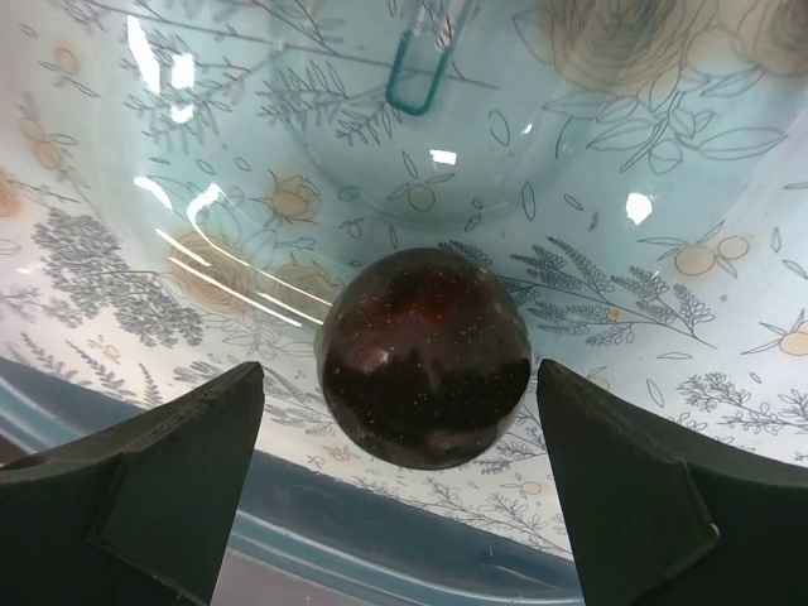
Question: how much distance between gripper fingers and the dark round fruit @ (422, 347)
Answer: 1.7 cm

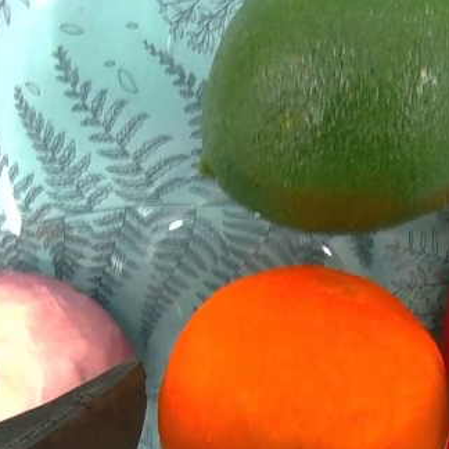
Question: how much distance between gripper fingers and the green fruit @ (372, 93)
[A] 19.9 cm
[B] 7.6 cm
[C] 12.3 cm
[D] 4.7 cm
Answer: [B]

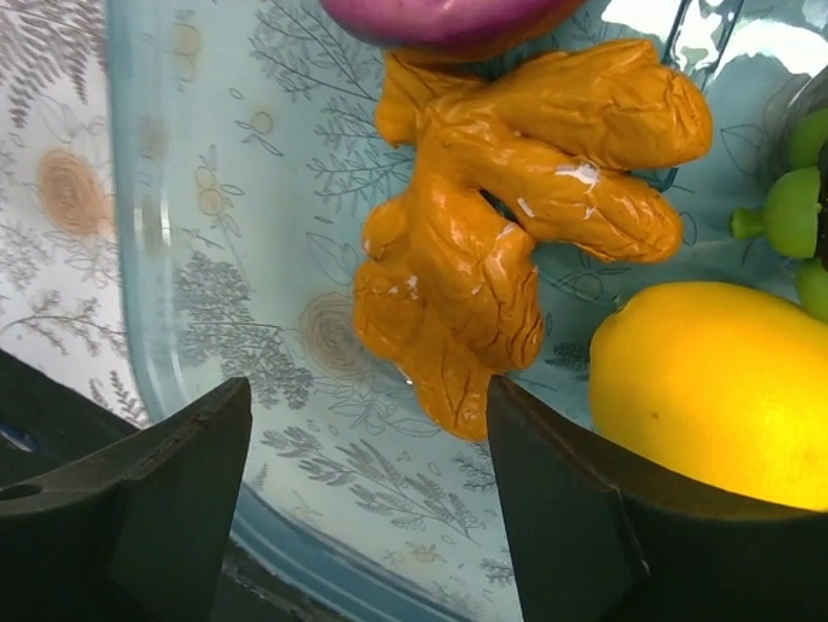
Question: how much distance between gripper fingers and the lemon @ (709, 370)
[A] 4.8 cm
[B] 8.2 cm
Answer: [B]

